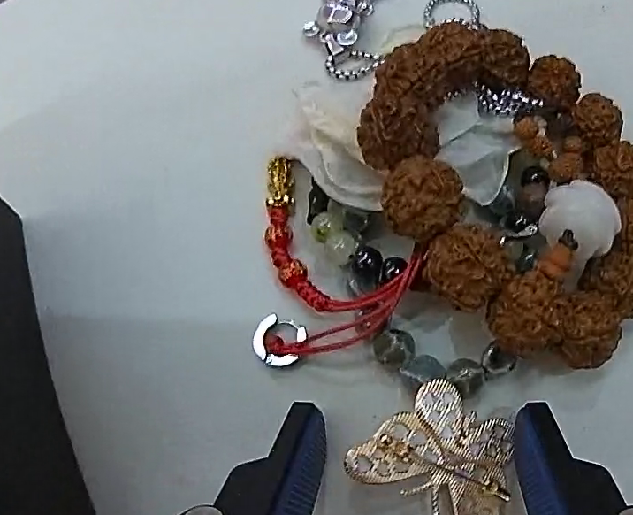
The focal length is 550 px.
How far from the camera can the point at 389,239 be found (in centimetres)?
13.3

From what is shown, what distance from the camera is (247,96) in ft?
0.546

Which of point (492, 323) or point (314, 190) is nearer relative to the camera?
point (492, 323)

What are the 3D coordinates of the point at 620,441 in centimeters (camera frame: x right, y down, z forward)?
(7.5, 4.6, 11.5)

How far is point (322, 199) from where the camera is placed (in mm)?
142

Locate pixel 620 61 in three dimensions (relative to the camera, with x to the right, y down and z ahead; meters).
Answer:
(0.104, -0.071, 0.161)

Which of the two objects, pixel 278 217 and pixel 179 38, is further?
pixel 179 38

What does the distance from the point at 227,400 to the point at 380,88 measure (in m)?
0.085

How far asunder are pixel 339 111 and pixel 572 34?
97mm

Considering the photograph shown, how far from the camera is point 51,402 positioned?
0.426ft

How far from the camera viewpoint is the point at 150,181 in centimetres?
15.8

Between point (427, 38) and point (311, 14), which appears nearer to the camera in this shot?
point (427, 38)

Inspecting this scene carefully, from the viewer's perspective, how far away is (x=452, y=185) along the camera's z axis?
4.55 inches

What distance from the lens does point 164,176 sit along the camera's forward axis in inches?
6.21

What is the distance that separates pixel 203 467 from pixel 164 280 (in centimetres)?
5.1

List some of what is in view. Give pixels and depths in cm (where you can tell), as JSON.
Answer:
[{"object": "white table", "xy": [146, 121], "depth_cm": 16.7}, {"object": "red cord bracelet", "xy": [293, 275]}, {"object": "gold butterfly brooch", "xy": [438, 457], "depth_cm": 11.7}, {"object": "brown bead bracelet", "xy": [438, 190]}, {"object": "silver charm chain", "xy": [342, 13]}]

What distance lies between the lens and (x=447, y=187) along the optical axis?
115mm

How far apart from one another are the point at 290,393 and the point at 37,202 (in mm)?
103
